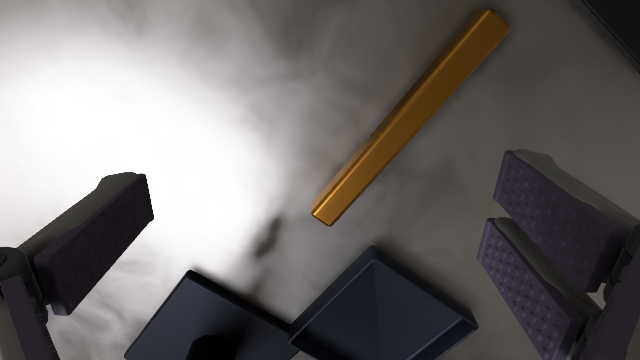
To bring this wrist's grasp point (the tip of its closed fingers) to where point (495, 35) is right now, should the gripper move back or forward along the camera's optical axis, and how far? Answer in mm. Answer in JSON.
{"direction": "forward", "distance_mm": 101}

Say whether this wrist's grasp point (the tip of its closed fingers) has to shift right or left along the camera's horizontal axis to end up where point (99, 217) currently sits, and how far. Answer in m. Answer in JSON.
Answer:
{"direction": "left", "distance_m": 0.061}

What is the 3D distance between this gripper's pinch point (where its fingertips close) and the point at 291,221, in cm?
19.0

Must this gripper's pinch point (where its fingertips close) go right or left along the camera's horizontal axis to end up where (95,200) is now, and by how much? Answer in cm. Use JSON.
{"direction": "left", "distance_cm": 6.5}

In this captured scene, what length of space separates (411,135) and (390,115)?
21mm

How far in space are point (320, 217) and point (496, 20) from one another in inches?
7.14

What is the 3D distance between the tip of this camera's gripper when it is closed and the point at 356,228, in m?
0.194

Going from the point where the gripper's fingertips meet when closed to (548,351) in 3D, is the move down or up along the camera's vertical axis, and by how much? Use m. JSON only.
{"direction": "down", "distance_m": 0.038}

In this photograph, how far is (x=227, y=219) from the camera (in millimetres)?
317

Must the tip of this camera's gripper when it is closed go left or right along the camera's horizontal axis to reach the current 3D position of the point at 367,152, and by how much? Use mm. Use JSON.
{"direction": "right", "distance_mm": 35}

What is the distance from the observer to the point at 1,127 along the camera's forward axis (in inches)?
11.19

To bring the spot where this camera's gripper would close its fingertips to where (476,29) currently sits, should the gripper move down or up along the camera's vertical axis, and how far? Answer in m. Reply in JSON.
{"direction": "up", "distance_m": 0.103}

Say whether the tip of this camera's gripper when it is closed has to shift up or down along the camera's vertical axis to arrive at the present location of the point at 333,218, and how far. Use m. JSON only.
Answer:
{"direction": "down", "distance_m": 0.023}

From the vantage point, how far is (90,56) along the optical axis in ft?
0.854

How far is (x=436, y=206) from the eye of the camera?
30.8 centimetres

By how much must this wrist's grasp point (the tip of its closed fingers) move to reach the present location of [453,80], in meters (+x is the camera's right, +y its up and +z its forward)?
(0.089, 0.074, 0.113)

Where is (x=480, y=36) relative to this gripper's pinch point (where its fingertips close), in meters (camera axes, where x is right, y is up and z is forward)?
(0.102, 0.099, 0.101)

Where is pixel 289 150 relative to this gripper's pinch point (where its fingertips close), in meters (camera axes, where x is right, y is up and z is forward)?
(-0.024, 0.031, 0.158)

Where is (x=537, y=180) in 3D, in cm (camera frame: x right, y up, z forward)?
(6.1, 0.0, 10.3)

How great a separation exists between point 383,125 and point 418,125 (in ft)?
0.081
